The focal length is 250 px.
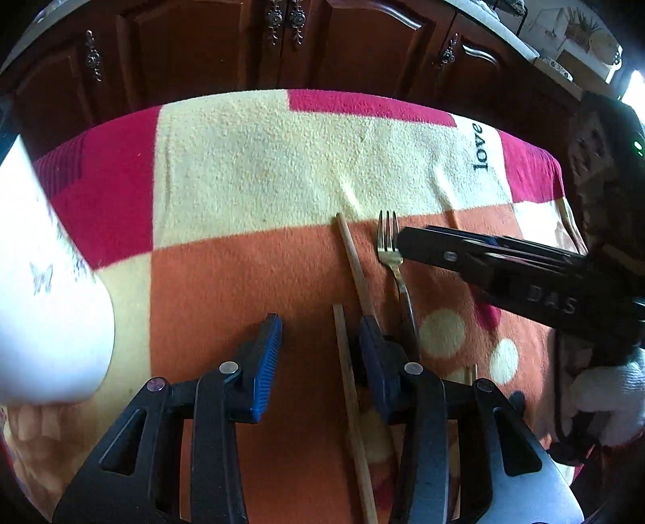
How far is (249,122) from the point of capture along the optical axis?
143 millimetres

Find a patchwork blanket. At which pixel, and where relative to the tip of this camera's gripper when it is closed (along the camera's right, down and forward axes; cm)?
(250, 169), offset (-4.4, -9.5, 1.9)

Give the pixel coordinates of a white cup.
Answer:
(44, 323)

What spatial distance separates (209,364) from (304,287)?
0.224ft

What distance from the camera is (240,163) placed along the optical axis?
0.481 ft

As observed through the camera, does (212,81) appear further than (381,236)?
Yes

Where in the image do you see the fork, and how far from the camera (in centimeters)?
[390,246], 16.1 centimeters

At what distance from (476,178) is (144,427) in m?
0.29

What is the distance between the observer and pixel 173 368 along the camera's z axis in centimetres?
10.6

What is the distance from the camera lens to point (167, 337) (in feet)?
0.37

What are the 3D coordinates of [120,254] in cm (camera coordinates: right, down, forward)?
(-12.9, -0.6, 12.3)

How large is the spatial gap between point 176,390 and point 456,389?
0.312 ft

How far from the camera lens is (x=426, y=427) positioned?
0.164 feet

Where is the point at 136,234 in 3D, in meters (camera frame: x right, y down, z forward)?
(-0.118, -0.018, 0.127)

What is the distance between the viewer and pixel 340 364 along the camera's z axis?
0.12m

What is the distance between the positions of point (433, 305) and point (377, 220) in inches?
2.76

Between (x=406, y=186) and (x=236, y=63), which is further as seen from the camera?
(x=236, y=63)

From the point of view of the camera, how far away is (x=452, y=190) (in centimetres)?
19.6

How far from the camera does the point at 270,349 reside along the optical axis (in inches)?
3.78

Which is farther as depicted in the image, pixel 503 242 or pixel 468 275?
pixel 503 242
